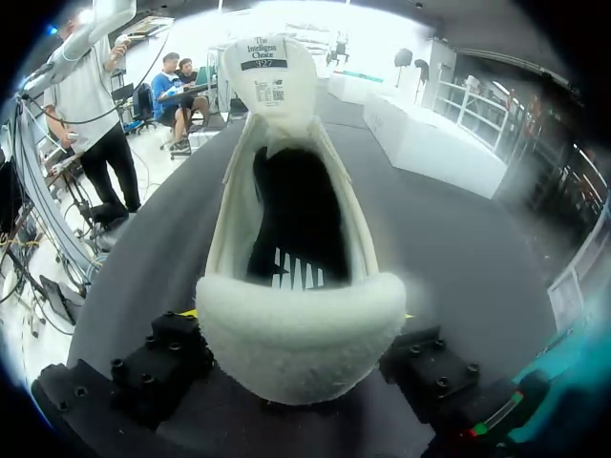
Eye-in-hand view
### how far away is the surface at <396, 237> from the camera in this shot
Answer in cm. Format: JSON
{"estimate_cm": 20.3}

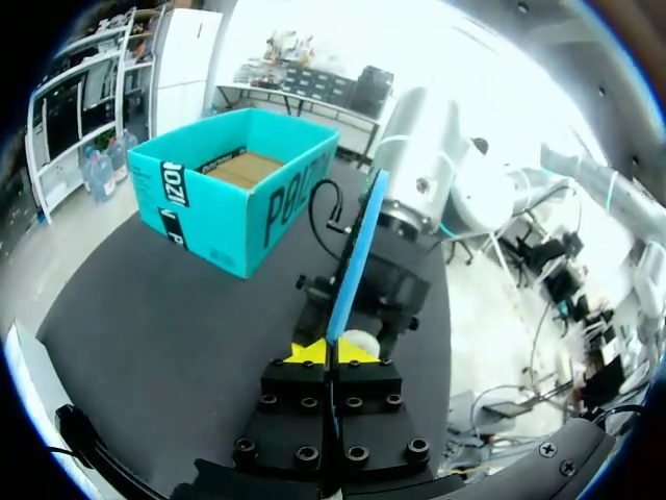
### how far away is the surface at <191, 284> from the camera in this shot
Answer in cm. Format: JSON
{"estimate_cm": 28.4}

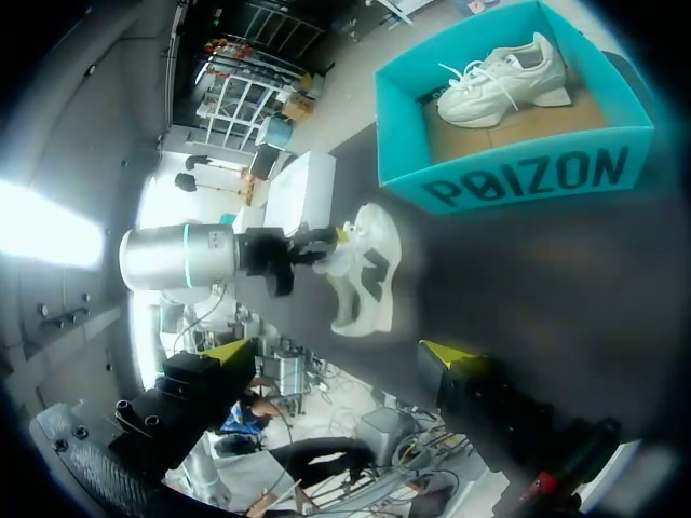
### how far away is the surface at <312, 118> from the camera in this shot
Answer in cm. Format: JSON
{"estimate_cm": 281.5}

